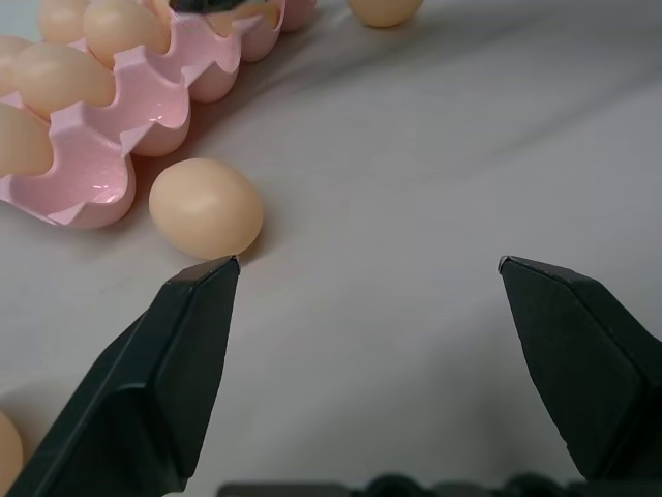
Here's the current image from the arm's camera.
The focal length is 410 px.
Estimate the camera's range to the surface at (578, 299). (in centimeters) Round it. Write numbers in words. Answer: Seven centimetres
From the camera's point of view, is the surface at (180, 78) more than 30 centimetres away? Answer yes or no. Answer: No
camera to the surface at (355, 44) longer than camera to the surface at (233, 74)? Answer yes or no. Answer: Yes
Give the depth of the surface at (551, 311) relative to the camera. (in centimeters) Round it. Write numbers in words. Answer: Eight centimetres
